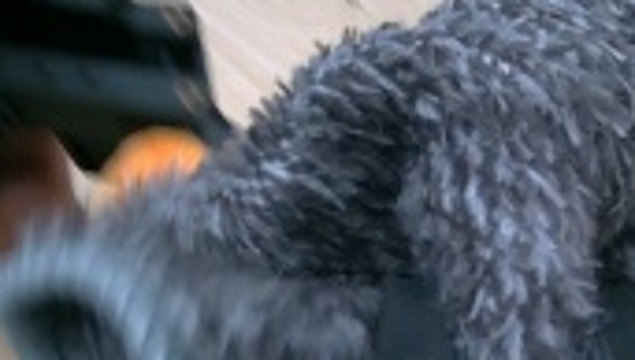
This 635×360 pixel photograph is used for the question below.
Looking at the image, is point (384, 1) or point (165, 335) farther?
point (384, 1)

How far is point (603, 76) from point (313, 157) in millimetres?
34

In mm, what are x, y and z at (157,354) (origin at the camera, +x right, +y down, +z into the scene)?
(-17, 19, 91)

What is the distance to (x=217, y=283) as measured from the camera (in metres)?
0.10

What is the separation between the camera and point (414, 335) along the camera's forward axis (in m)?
0.08

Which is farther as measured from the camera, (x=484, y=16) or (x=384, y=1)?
(x=384, y=1)

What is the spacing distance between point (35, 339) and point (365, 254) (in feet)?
0.14

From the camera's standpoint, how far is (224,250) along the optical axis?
101 millimetres

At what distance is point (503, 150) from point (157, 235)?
4.4 cm

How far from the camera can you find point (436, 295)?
0.286ft

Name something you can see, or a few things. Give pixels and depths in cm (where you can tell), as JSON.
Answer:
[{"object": "cloth", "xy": [510, 165], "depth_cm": 8.5}, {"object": "orange toy", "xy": [146, 157]}]

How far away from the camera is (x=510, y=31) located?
93 mm

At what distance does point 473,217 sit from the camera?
84 mm

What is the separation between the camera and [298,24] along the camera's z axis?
44.3 cm

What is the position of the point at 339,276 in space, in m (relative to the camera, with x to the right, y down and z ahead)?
(0.003, 0.012, 0.100)

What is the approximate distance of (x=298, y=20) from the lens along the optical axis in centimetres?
44.5
